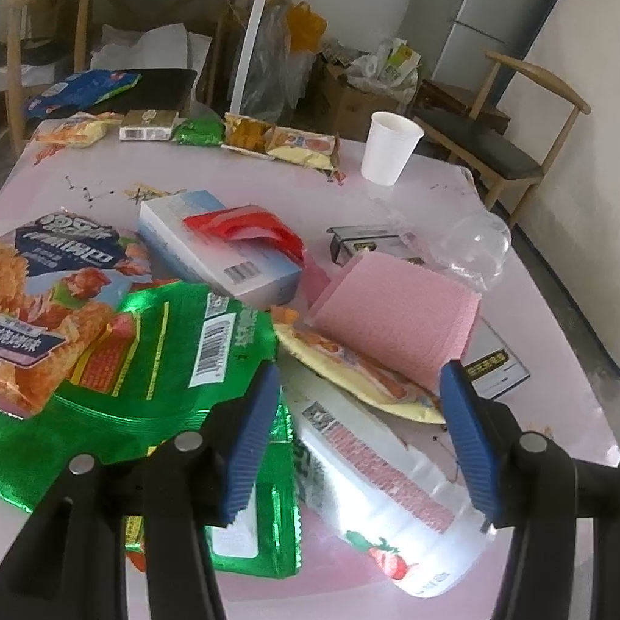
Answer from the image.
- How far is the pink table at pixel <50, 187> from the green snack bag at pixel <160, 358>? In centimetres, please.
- Around 27.4cm.
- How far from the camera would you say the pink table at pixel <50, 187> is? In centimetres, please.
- It's roughly 29.2cm from the lens.
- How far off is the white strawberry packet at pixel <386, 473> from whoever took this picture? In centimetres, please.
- The camera is 15.3cm from the white strawberry packet at pixel <386, 473>.
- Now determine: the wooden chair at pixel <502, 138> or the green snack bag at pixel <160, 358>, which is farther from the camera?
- It would be the wooden chair.
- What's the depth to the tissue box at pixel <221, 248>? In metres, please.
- 0.255m from the camera.
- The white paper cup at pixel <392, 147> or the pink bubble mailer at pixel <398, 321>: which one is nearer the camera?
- That's the pink bubble mailer.
